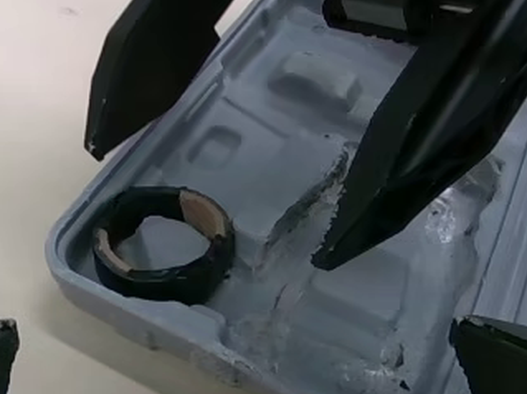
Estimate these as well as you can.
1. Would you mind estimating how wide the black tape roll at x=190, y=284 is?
about 4.3 cm
